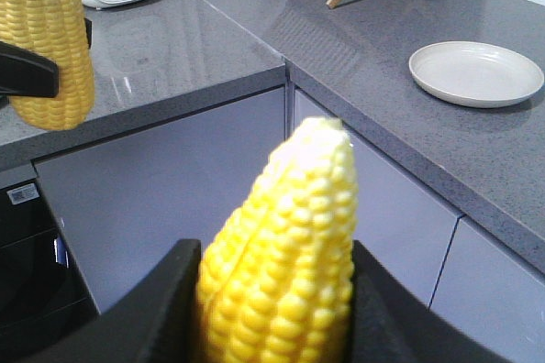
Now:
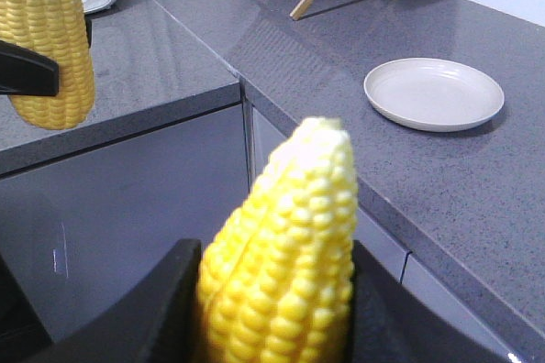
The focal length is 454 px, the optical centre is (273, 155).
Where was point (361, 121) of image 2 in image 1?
[408, 99]
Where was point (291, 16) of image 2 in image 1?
[327, 4]
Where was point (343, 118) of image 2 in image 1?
[390, 96]
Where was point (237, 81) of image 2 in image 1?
[282, 64]
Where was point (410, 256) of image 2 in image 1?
[462, 220]
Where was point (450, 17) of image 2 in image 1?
[480, 6]
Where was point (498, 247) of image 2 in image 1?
out of view
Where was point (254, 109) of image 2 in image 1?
[297, 91]
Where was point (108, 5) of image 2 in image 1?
out of view
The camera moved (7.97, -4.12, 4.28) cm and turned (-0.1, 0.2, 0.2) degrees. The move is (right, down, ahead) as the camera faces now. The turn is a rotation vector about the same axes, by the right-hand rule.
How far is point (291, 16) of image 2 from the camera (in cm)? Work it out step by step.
Match in image 1: (327, 4)
Lens distortion: small
With the camera's turn undone = (327, 4) rotated by (0.1, -0.2, -0.2) degrees = (325, 3)
Disparity in x = 325 - 291 = 34 px
Pixels from centre = 325 - 273 = 52 px
Depth = (focal length × move right - pixels from centre × move ahead) / disparity = (454 × 7.97 - 52 × 4.28) / 34 = (3618.38 - 222.56) / 34 = 3395.82 / 34 = 99.9 cm
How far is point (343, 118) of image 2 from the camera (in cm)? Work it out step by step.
Match in image 1: (390, 96)
Lens distortion: small
With the camera's turn undone = (390, 96) rotated by (0.1, -0.2, -0.2) degrees = (388, 95)
Disparity in x = 388 - 343 = 45 px
Pixels from centre = 388 - 273 = 115 px
Depth = (focal length × move right - pixels from centre × move ahead) / disparity = (454 × 7.97 - 115 × 4.28) / 45 = (3618.38 - 492.2) / 45 = 3126.18 / 45 = 69.5 cm
